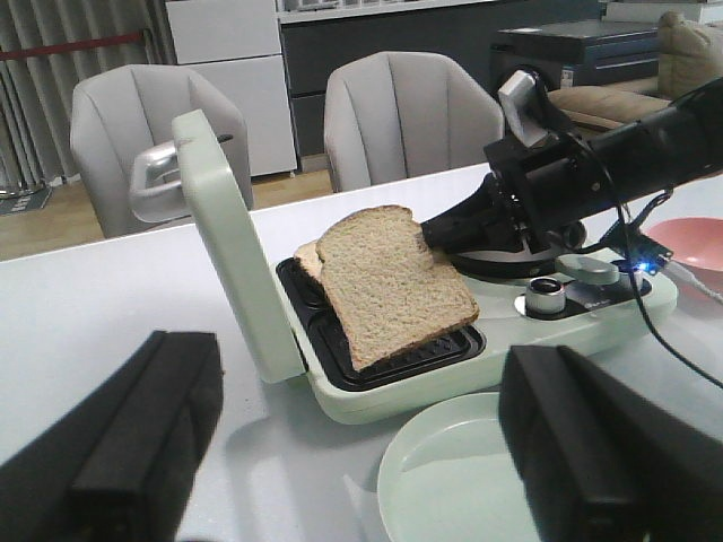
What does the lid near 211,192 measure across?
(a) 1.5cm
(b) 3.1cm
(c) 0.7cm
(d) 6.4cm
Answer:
b
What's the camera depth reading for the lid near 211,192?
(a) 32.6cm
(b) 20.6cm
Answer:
a
